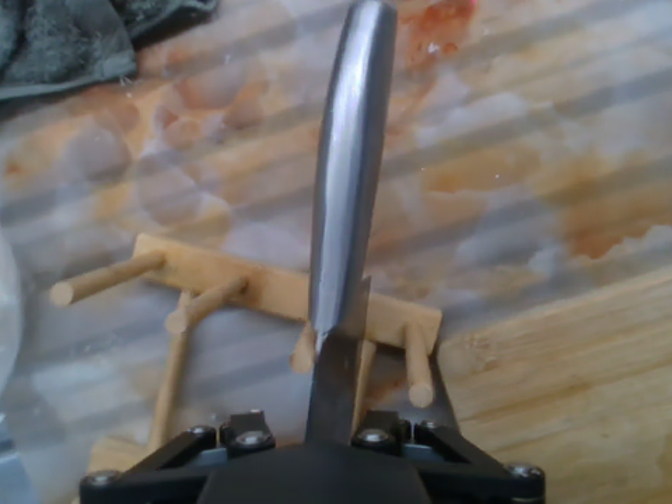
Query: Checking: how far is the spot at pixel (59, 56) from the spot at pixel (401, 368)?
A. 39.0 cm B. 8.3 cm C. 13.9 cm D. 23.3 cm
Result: D
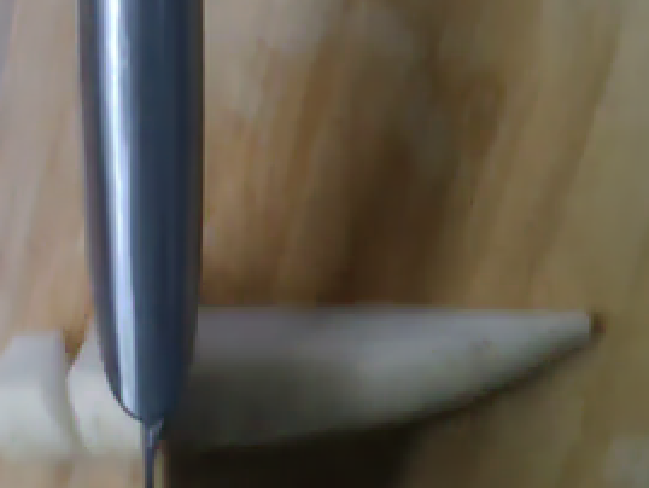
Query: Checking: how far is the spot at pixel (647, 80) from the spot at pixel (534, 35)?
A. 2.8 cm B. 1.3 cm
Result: A
